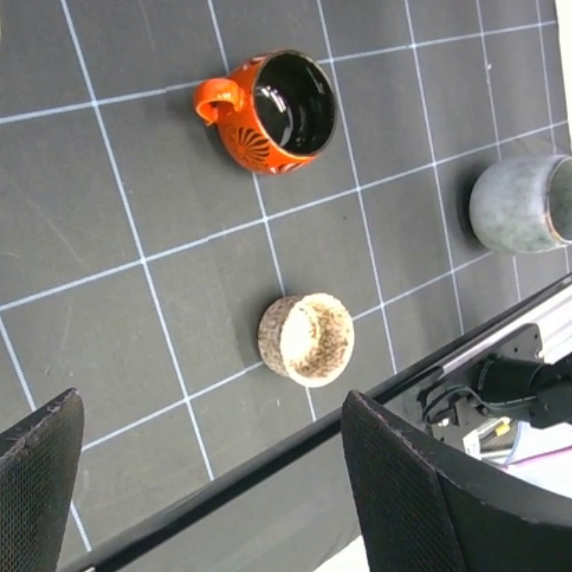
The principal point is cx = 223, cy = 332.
Relative to the gripper's fingertips, what are the x, y and z of the cup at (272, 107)? Camera axes x right, y up, z backward; units cm. Answer: (4.0, 18.4, -25.3)
